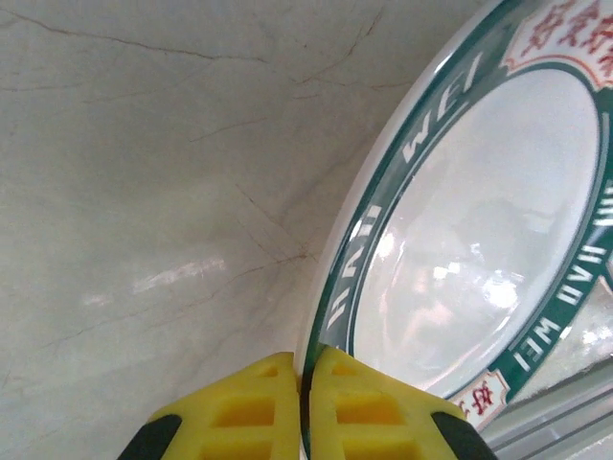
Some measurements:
Camera-to-green-rimmed plate at (x=479, y=220) range?
0.150 m
Distance, the point at (x=157, y=369) to the point at (x=224, y=138)?
0.085 m
More than 0.057 m between the camera and the point at (x=123, y=335)? Return a boolean.
true
The point at (x=224, y=138) and the point at (x=230, y=425): which of them is farther from the lens?
the point at (x=224, y=138)
